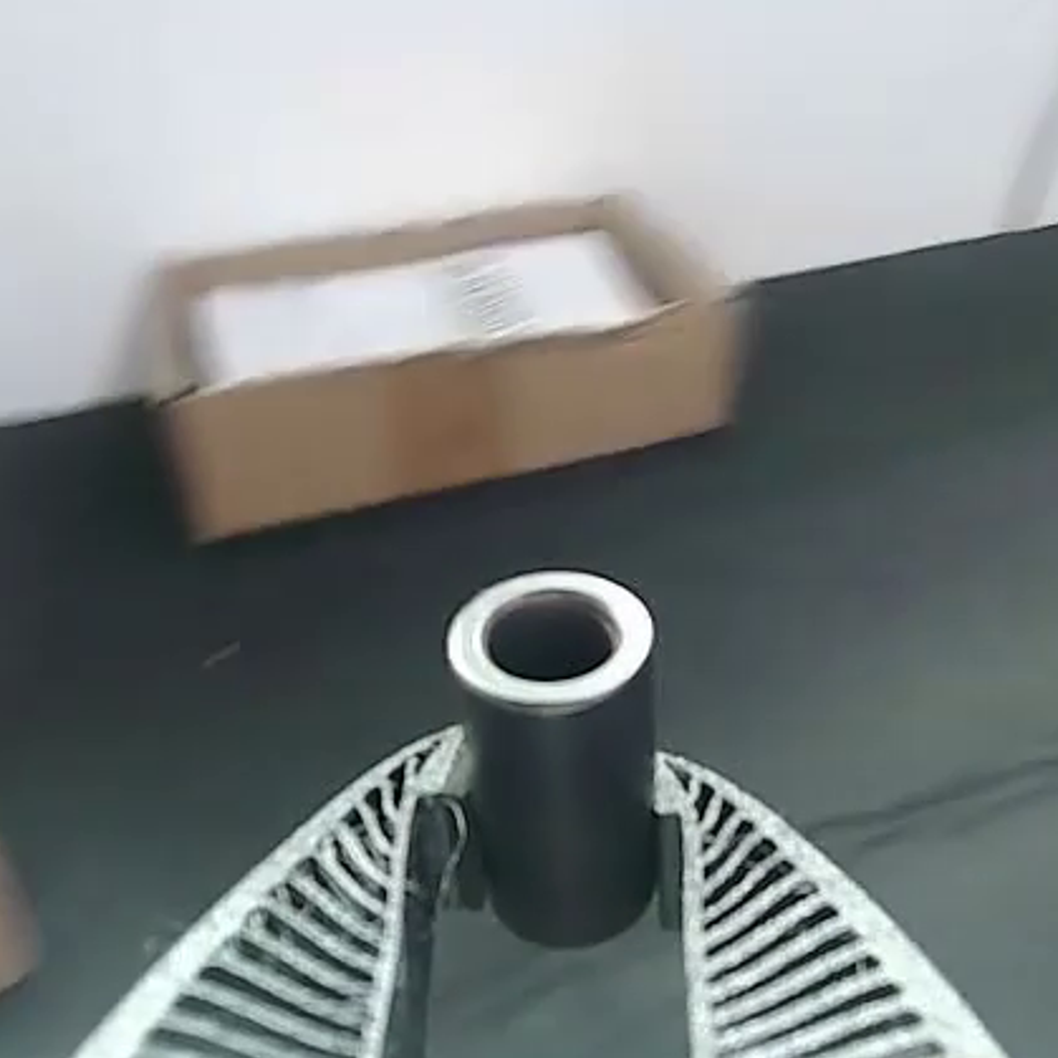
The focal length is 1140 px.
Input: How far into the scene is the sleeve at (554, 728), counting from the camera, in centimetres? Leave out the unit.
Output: 10.5
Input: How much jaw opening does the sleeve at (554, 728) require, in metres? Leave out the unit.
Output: 0.019
